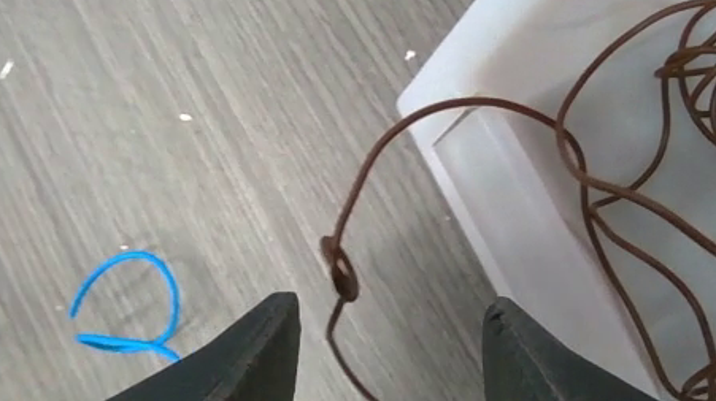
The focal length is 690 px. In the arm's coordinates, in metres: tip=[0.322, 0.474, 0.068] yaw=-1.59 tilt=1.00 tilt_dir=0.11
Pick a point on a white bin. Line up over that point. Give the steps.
White bin: pixel (529, 178)
Going straight down, the gripper lands at: (419, 307)
Error right in the image ~ 0.031 m
Error up in the image ~ 0.028 m
Image right, in the arm's axes = (cos(yaw), sin(yaw)) = (cos(-1.59), sin(-1.59)) = (-0.019, -1.000)
Image up, in the arm's axes = (-sin(yaw), cos(yaw)) = (1.000, -0.019)
Move = error right * image right + error up * image up = 0.031 * (-0.019, -1.000) + 0.028 * (1.000, -0.019) = (0.027, -0.032) m
Goal = tip + move = (0.322, 0.474) + (0.027, -0.032) = (0.349, 0.442) m
Length of the move = sqrt(0.027**2 + (-0.032)**2) = 0.042 m
Already lined up (within 0.02 m)? 0.042 >= 0.02, so no
